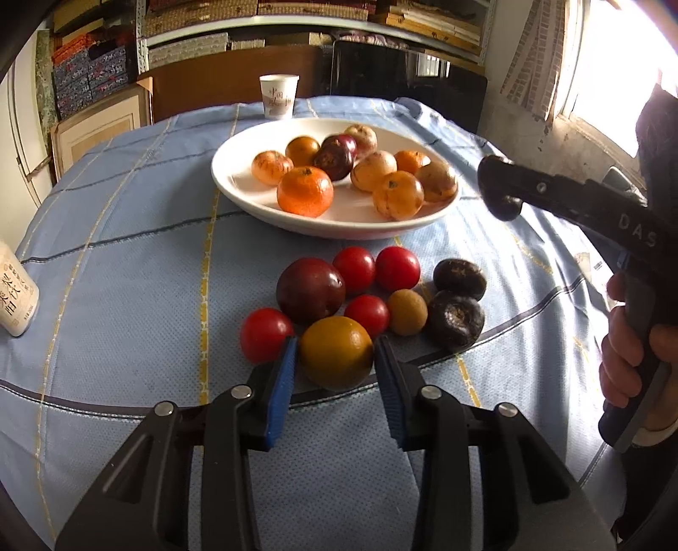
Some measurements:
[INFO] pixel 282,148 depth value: 0.29 m.
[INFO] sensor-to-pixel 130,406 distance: 0.11 m.
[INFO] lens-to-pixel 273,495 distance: 0.09 m.
